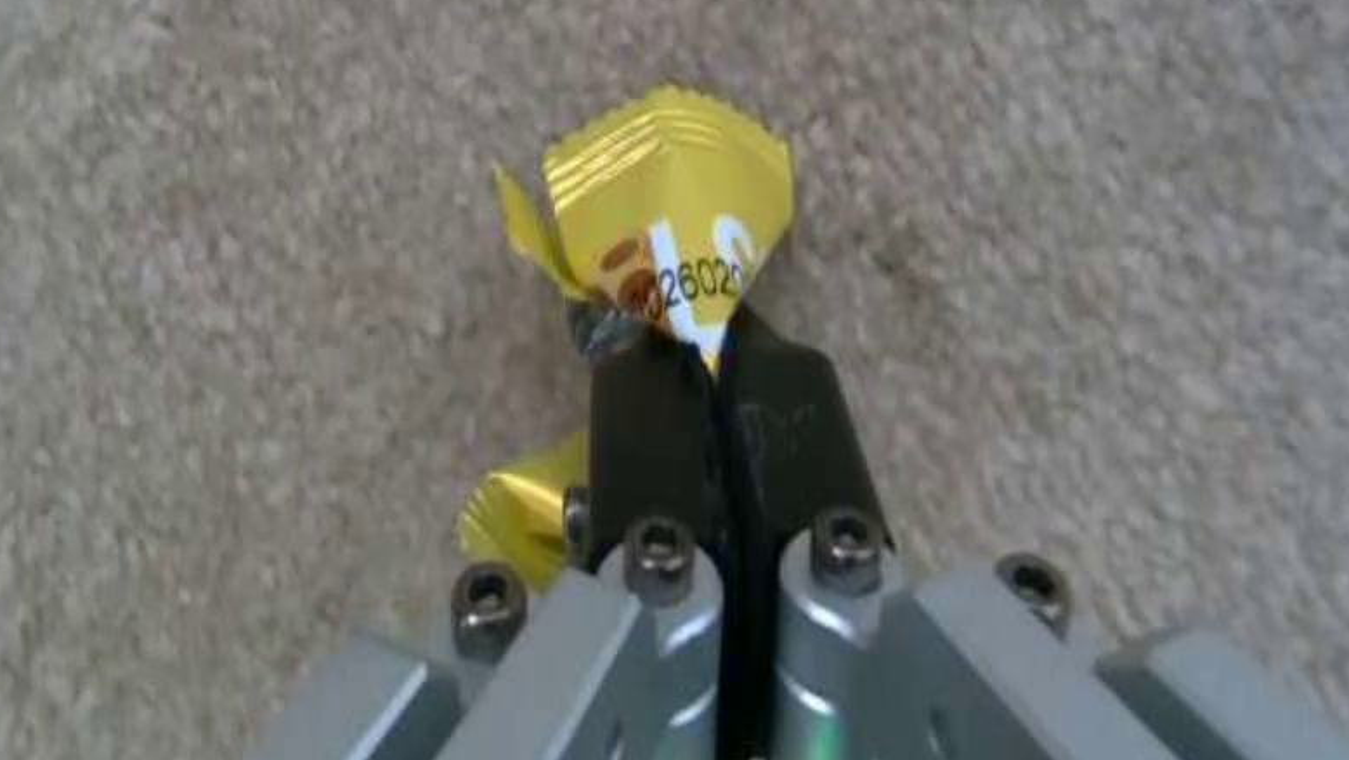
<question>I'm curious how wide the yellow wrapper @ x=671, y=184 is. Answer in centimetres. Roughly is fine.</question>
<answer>3</answer>
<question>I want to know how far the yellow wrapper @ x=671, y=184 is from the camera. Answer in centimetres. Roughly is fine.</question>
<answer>11</answer>
